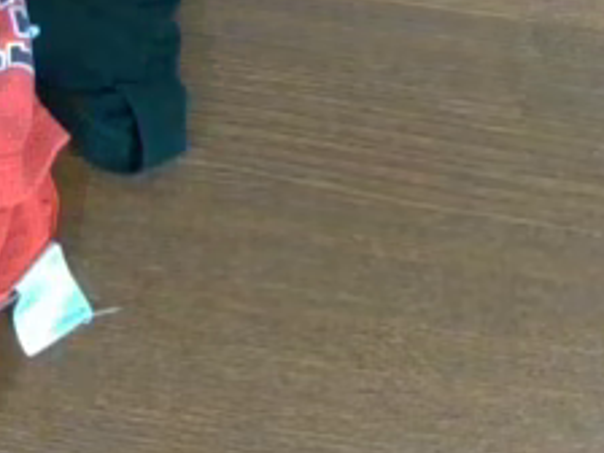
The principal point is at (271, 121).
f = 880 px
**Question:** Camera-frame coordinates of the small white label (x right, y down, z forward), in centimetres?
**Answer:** (-9.1, 7.8, 37.1)

